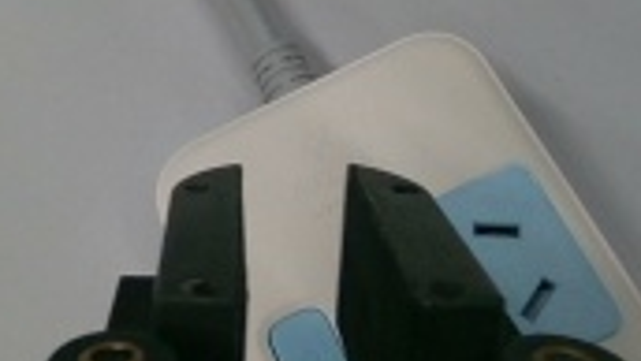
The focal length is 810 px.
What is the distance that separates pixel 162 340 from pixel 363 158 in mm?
87

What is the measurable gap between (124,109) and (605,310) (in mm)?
117

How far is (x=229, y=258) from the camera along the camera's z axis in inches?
3.17

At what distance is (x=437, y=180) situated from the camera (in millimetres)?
151

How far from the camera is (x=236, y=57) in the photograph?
0.197 m

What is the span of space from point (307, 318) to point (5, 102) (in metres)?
0.108

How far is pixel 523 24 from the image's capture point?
190 mm

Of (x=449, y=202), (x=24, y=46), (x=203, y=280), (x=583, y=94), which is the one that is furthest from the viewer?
(x=24, y=46)

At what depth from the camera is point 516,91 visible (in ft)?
0.607

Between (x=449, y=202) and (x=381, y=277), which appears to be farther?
(x=449, y=202)

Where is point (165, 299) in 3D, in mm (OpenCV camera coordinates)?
(-14, 11, 73)

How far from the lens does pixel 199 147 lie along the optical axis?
0.160 m

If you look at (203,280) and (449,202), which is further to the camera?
(449,202)

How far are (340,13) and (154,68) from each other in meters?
0.048

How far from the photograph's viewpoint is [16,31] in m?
0.210

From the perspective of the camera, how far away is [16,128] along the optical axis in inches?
7.85

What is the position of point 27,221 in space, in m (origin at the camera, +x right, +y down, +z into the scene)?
(-0.071, 0.010, 0.190)

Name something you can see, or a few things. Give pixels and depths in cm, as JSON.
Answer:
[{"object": "power strip", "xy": [292, 240], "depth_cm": 15.1}]
